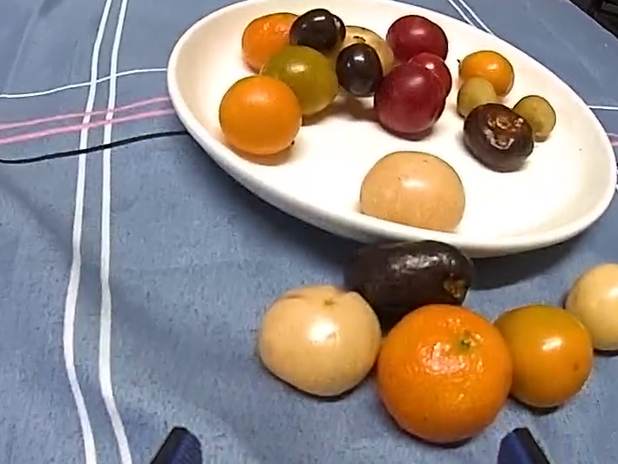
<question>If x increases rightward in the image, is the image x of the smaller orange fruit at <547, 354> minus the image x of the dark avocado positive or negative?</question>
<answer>positive</answer>
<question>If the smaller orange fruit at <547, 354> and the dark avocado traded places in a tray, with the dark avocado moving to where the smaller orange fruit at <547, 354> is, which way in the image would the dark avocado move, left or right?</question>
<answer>right</answer>
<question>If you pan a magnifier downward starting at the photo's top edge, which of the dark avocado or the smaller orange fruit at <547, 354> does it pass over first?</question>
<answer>the dark avocado</answer>
